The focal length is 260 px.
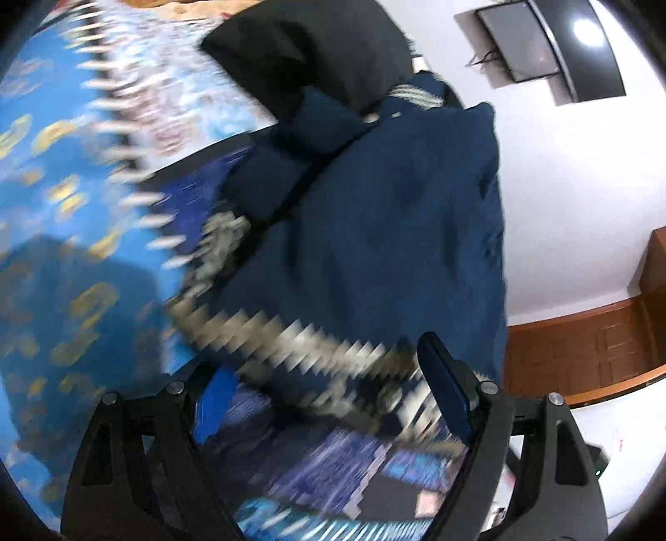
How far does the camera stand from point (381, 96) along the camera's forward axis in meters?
0.13

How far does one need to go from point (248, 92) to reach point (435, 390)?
196 millimetres

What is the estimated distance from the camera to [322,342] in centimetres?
9.5

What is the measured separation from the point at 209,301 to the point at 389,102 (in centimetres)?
14.7

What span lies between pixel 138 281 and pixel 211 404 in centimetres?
4.9

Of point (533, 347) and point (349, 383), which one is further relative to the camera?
point (533, 347)

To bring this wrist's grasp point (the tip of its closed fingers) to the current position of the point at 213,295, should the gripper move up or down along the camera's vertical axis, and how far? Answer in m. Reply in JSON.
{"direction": "up", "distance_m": 0.025}

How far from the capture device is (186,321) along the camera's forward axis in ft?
0.26

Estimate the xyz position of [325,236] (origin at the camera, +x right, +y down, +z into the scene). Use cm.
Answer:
(-0.3, -1.2, 9.9)

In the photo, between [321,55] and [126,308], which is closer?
[126,308]

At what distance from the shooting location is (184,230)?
0.09 m

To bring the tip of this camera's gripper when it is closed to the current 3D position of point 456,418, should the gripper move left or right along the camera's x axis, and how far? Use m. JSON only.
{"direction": "right", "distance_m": 0.040}

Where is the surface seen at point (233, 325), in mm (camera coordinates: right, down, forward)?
(-35, 20, 82)

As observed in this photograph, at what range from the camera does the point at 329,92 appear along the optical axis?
128 mm

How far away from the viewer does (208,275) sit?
0.307 feet

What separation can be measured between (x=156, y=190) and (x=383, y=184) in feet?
0.32

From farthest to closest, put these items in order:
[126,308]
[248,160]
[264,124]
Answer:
1. [264,124]
2. [248,160]
3. [126,308]

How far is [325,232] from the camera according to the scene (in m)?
0.10

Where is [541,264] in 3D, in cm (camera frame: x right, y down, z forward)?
(150.8, -2.6, 139.9)

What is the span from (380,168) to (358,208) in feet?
0.08

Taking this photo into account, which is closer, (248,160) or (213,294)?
(213,294)

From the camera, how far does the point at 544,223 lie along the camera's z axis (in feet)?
3.90

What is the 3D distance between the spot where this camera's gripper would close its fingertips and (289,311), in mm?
47

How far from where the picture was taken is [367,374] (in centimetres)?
10.5

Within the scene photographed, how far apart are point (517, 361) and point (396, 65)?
7.293 ft

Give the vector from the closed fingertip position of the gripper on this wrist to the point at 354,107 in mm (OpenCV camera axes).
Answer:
(13, -132, 2)

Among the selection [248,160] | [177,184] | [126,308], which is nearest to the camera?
[126,308]
